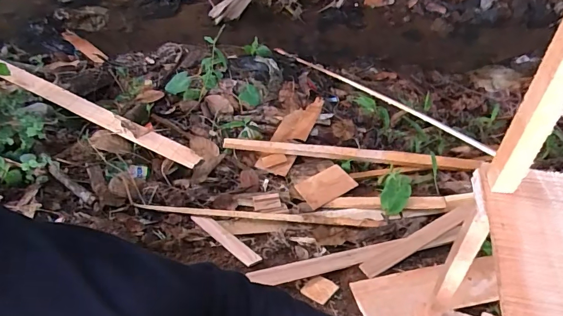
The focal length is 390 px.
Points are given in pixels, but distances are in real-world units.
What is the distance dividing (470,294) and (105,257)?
2.405 ft

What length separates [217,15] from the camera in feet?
6.543

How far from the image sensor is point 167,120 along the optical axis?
1304 millimetres

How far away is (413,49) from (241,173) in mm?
1167

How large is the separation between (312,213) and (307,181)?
0.136 m

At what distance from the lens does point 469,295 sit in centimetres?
78.1

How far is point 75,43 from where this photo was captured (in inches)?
72.78

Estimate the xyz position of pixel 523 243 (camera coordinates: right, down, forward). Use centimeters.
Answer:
(19.0, 6.7, 30.9)

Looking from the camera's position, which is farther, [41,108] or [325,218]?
[41,108]

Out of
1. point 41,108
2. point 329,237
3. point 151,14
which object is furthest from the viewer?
point 151,14

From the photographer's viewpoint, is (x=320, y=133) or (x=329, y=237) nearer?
(x=329, y=237)

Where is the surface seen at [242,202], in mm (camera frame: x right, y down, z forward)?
(-110, 123, 1101)

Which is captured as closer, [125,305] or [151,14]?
[125,305]

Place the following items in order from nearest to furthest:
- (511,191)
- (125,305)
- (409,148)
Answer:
(125,305) < (511,191) < (409,148)

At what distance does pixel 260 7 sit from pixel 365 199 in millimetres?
1401

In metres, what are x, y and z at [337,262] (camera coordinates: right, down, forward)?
(0.122, 0.228, 0.860)

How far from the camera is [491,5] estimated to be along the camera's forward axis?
2080 mm

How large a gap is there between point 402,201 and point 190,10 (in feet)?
4.986

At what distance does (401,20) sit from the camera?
2031 mm

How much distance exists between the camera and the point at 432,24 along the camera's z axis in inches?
83.88

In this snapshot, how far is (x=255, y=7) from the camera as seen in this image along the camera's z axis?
6.863ft

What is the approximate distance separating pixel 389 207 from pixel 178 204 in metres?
0.564

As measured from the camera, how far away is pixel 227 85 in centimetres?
138.6
